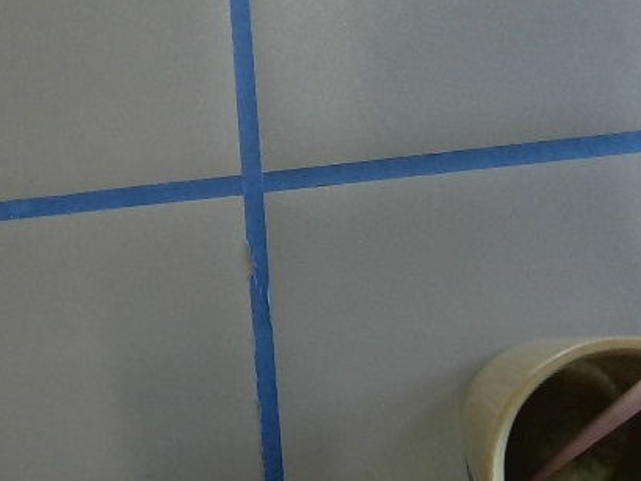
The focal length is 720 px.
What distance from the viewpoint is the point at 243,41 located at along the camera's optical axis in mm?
373

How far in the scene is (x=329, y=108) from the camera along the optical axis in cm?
36.3

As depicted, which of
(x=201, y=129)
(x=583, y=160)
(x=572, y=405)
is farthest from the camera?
(x=201, y=129)

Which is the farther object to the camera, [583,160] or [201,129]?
[201,129]

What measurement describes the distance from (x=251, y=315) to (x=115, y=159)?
10.7 cm

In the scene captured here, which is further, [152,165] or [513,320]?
[152,165]

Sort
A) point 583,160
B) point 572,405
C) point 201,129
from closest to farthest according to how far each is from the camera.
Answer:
1. point 572,405
2. point 583,160
3. point 201,129

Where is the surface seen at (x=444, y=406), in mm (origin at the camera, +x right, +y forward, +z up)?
(59, 338, -79)

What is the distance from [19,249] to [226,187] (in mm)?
112

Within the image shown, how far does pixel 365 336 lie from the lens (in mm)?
347

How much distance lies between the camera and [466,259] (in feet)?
1.134

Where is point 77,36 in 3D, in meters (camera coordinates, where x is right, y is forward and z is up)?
(-0.125, 0.385, 0.105)

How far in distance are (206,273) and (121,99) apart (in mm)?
100

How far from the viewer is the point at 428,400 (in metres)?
0.340

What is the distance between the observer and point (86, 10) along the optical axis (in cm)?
38.6

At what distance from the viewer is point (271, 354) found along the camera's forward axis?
0.352 metres

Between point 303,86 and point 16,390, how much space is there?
0.211 meters

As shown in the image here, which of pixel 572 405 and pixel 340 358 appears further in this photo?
pixel 340 358

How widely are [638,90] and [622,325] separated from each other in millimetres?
111

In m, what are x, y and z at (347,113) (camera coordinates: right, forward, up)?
(0.013, 0.362, 0.062)

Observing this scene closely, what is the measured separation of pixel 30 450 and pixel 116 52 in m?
0.207

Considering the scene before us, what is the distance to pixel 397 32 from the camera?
364 millimetres

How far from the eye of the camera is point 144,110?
0.375 meters
